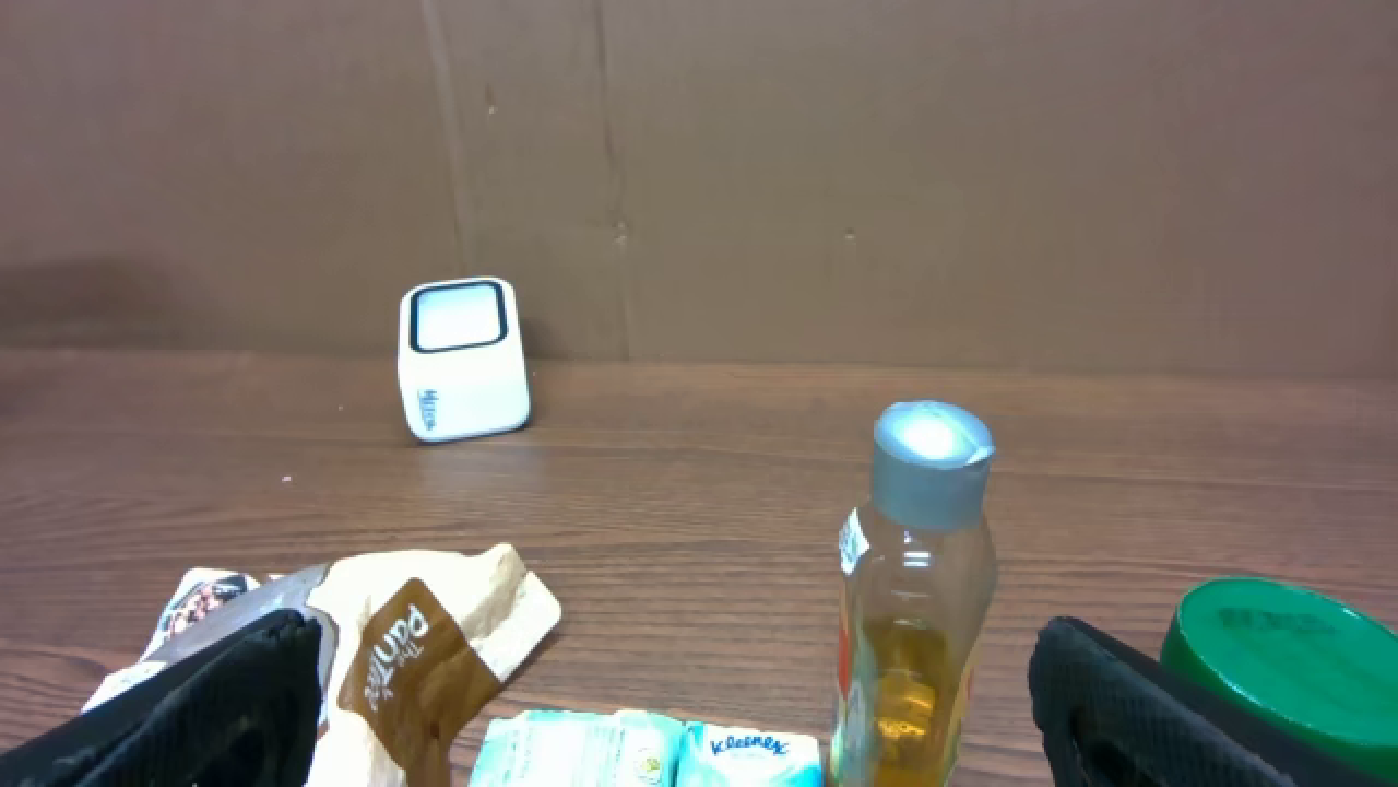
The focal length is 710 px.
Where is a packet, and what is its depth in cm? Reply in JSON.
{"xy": [730, 755], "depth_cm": 25.4}
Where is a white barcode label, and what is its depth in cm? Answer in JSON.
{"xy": [852, 534], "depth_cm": 20.8}
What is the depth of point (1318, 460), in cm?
45.6
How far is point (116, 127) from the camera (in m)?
0.651
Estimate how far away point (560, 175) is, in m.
0.595
